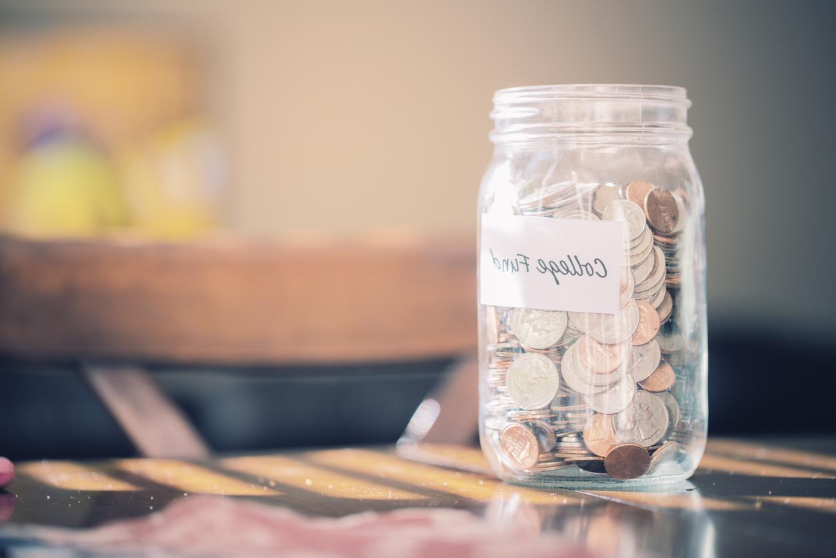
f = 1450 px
The distance between the camera and the coin at jar bottom seen at [643, 420] comes out to 61.0 cm.
Measured in 3D, the distance from the threaded jar neck seen at [591, 113] to the coin seen at [533, 380] is 12.2 cm.
The pile of coins inside jar seen at [596, 355] appears at a camera distance of 60.6 cm.
Measured from the camera, the glass mason jar seen at [592, 290] is 60.9 cm away.
From the viewpoint of this photo, the threaded jar neck seen at [591, 113] is 63.7 cm away.
The distance from the glass mason jar seen at [592, 290] to point [592, 414] is 5.2 cm.
The distance of the pile of coins inside jar seen at [596, 355] from the coin at jar bottom seen at [643, 420] is about 3.4 cm.
The distance between the camera and the coin seen at [533, 380] comes out to 61.2 cm.
